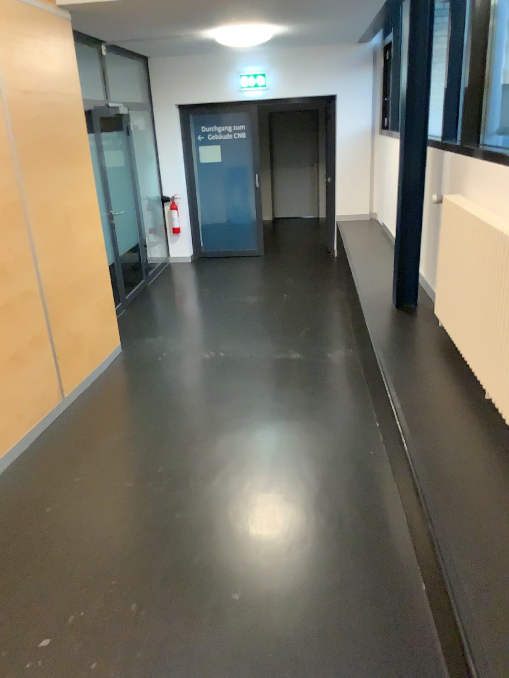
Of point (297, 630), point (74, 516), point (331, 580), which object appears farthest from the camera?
point (74, 516)

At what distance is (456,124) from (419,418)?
2037 millimetres

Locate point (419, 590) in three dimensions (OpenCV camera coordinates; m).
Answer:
(0.57, 0.89, 1.93)

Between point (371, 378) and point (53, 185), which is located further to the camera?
point (371, 378)

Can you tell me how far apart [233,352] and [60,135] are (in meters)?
2.07

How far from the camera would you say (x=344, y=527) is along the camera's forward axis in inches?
93.5

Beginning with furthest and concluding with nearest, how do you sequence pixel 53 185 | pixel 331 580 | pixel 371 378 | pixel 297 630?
pixel 371 378 > pixel 53 185 > pixel 331 580 > pixel 297 630

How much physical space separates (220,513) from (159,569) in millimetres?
411

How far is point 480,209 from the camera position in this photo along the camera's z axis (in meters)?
2.81

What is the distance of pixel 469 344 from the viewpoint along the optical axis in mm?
2807

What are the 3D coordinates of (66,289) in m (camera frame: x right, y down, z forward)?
(-1.26, -0.29, 3.80)

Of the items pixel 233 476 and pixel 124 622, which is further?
pixel 233 476

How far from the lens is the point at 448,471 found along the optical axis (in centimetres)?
218

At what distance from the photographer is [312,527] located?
239 centimetres

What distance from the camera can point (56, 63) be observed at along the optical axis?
368 cm

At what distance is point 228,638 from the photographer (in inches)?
72.4

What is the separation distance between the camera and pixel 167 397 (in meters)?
3.84

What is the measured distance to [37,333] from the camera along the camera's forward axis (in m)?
3.36

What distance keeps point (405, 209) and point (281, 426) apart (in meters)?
1.94

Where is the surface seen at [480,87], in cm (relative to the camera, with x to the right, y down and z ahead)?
(135, -145, 334)

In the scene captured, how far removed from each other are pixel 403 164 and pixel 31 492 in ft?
10.9

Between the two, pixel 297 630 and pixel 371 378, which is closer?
pixel 297 630

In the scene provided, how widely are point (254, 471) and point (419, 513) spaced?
1.02m
